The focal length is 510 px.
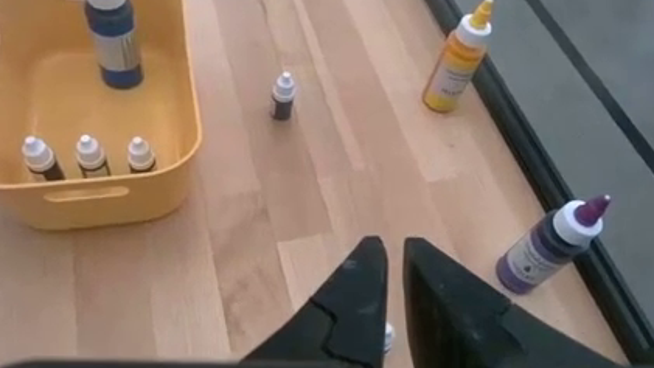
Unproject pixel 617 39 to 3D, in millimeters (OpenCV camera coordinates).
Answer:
(1206, -600, 2058)

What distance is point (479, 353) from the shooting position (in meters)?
0.063

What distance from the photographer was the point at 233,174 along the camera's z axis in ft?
1.350

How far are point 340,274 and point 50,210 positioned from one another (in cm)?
29.3

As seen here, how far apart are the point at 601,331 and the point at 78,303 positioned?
0.384 metres

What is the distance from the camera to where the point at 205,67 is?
472 millimetres

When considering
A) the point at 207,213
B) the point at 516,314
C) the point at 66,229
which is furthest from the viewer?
the point at 207,213

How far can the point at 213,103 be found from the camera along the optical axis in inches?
17.69

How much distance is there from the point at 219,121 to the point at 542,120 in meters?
1.518

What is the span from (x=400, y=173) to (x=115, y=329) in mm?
252

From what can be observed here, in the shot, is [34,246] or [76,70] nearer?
[34,246]

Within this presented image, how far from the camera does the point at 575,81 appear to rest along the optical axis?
185.7 centimetres

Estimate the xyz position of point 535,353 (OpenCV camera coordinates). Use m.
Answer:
(0.025, 0.021, 0.060)

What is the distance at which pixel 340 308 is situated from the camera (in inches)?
2.87

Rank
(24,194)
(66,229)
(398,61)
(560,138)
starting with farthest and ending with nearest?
(560,138), (398,61), (66,229), (24,194)

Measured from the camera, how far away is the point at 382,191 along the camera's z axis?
1.402ft

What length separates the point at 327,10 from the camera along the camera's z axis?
55.0cm

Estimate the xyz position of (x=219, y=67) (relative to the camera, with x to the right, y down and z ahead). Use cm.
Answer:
(-10.0, -10.9, 47.5)

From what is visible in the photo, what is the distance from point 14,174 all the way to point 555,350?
389mm

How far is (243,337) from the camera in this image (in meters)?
0.340

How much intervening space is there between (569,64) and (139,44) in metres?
1.871

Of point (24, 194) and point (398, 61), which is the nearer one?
point (24, 194)

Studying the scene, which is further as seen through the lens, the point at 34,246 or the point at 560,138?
the point at 560,138
